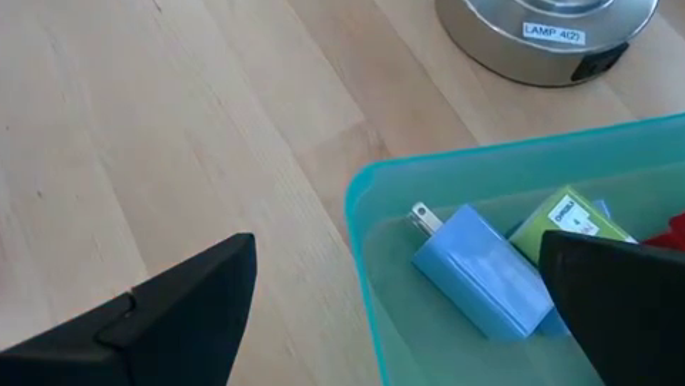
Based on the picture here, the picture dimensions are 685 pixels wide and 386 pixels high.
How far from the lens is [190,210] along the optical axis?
24.8 centimetres

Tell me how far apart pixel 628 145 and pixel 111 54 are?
29.1 centimetres

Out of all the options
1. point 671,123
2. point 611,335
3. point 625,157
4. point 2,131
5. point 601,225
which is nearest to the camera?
point 611,335

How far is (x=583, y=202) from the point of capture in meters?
0.186

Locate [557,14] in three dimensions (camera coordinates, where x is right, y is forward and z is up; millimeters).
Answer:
(119, 246, 98)

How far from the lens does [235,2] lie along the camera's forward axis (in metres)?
0.293

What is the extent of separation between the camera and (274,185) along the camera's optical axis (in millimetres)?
253

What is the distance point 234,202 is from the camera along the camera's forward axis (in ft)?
0.820

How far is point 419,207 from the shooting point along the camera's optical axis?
0.210 meters

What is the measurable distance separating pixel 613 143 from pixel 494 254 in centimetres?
8.0

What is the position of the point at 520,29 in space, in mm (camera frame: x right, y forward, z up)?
(98, 247, 90)

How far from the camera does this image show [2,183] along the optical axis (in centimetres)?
25.3

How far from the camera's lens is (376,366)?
223mm

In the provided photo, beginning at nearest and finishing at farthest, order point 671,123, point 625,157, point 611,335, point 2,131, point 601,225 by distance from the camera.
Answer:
point 611,335 → point 601,225 → point 671,123 → point 625,157 → point 2,131

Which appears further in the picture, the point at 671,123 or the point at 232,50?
the point at 232,50

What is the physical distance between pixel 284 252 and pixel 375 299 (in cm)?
5.2

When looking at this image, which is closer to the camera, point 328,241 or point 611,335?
point 611,335

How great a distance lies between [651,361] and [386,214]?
0.171 m

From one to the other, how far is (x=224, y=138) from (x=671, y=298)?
0.231 metres

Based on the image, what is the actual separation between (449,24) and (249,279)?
0.752 ft

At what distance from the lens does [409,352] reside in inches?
8.88

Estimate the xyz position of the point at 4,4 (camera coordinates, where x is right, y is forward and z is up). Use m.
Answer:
(-0.210, 0.291, 0.117)

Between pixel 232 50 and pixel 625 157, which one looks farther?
pixel 232 50
